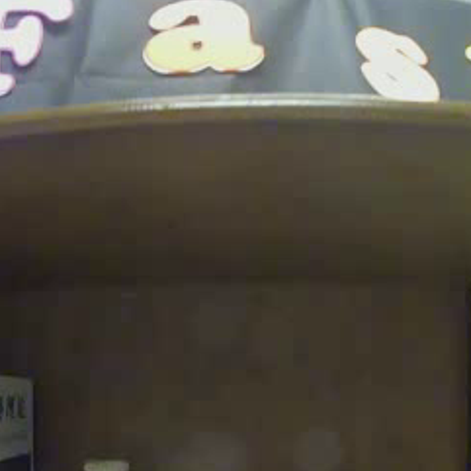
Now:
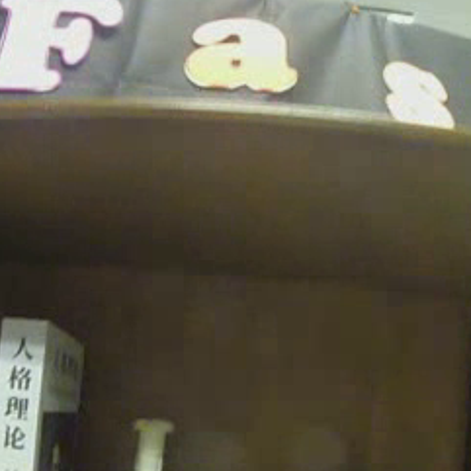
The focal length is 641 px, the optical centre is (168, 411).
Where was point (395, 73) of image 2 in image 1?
[369, 40]
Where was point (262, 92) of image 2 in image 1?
[228, 74]
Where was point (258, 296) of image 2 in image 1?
[220, 303]
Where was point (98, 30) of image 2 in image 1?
[49, 26]
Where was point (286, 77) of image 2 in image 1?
[252, 54]
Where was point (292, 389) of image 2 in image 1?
[266, 405]
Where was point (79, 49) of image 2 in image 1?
[30, 49]
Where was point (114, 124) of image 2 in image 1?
out of view
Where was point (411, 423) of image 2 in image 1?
[404, 432]
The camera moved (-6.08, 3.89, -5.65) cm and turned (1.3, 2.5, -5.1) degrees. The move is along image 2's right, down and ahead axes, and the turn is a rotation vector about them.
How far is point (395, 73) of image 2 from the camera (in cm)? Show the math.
Match in image 1: (369, 40)
Lens distortion: too large to triangulate
Estimated depth ≈ 121.1 cm
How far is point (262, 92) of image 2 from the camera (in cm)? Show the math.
Match in image 1: (228, 74)
Lens distortion: too large to triangulate
Estimated depth ≈ 118.2 cm
